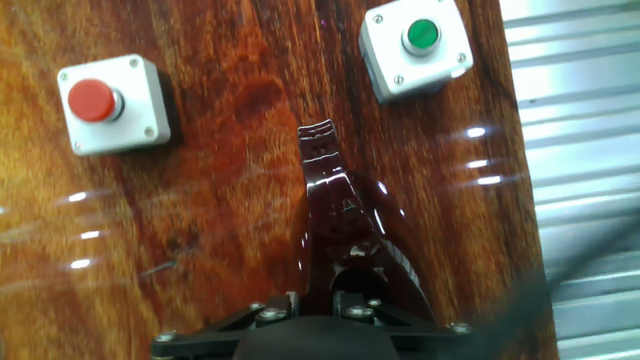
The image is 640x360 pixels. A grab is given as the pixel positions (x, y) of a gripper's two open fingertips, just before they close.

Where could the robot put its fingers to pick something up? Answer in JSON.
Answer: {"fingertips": [[98, 158], [104, 49]]}

